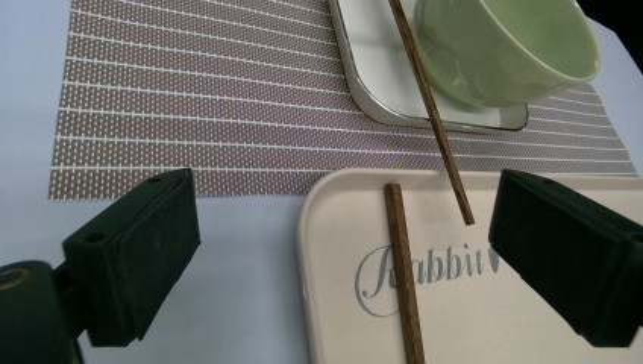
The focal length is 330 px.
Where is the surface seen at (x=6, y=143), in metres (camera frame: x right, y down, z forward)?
(-0.109, -0.013, 0.114)

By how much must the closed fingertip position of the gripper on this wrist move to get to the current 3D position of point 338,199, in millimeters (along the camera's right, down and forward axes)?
(-1, 1, 48)

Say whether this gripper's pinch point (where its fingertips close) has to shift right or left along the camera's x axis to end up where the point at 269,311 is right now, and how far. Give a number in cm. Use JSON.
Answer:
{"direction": "left", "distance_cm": 3.1}

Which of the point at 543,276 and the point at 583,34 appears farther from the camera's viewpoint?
the point at 583,34

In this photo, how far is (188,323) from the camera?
118 millimetres

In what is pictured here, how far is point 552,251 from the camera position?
7.7cm

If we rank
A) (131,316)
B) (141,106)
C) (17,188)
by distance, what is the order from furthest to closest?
(141,106) > (17,188) > (131,316)

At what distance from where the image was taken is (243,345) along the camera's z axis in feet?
0.405

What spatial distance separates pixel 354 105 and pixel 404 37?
57mm

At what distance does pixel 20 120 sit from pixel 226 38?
3.76 inches

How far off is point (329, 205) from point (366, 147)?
1.84 inches

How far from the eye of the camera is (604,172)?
291 millimetres

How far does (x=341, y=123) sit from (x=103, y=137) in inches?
4.46

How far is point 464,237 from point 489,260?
2.0cm

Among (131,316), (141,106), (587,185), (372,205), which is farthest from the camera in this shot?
(587,185)

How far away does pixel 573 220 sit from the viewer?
2.83 inches

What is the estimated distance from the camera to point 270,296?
134 millimetres

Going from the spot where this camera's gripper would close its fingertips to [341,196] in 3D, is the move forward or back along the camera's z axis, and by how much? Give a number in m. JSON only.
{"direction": "forward", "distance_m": 0.049}

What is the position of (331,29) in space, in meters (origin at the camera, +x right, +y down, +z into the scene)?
(0.006, -0.099, 0.213)

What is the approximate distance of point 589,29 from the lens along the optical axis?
0.214 m

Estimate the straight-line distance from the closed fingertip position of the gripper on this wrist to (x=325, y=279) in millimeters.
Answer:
46

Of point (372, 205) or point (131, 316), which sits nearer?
point (131, 316)

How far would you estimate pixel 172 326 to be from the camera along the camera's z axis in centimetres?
11.5

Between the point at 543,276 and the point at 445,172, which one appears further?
the point at 445,172

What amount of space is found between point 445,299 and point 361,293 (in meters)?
0.048

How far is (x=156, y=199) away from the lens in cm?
7.3

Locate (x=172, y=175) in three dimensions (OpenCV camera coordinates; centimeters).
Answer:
(-3.9, -0.2, 8.6)
